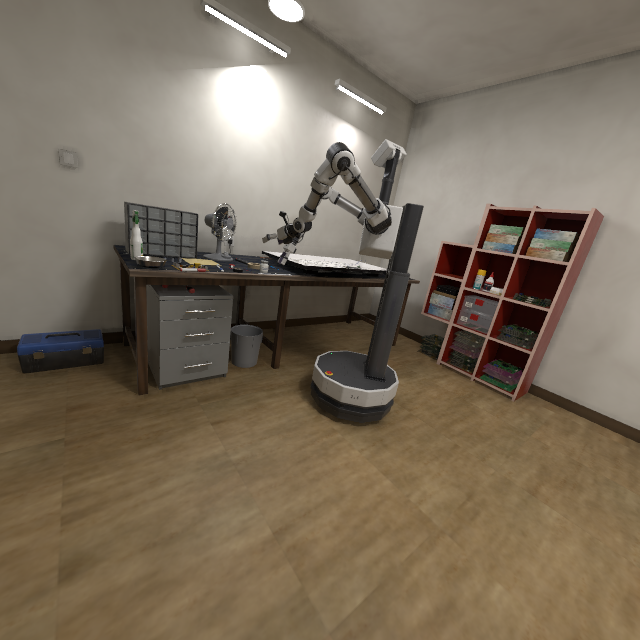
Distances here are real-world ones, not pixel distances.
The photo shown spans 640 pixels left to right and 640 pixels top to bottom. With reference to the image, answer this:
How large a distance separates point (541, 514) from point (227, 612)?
1.403m

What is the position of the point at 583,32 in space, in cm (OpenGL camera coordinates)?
(175.2, 191.1, -192.1)

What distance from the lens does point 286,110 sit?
96.17 inches

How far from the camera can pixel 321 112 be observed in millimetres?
2636

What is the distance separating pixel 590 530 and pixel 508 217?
2362mm

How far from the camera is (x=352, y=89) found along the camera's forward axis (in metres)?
2.595

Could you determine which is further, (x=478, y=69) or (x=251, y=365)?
(x=478, y=69)

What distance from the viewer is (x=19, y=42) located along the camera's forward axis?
1.509 meters

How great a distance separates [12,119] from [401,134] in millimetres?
3295

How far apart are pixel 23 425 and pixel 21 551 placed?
0.687 metres

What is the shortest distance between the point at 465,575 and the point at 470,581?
20 mm

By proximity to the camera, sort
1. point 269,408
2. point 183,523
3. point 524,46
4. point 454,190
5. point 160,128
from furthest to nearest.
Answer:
point 454,190 → point 524,46 → point 160,128 → point 269,408 → point 183,523

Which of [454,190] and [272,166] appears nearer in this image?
[272,166]

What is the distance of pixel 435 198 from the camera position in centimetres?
317.9

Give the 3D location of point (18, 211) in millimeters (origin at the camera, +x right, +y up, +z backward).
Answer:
(-1779, 640, -1705)

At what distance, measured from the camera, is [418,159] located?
3307 millimetres

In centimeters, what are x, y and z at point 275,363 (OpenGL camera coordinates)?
(-34.5, -33.7, -224.1)

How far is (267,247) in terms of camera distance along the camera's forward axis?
275.7cm

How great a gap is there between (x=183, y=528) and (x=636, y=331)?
3.028 m

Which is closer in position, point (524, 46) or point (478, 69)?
point (524, 46)

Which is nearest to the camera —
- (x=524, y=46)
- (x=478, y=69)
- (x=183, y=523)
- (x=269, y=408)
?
(x=183, y=523)

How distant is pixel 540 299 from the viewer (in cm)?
238.4

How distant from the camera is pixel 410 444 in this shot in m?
1.672
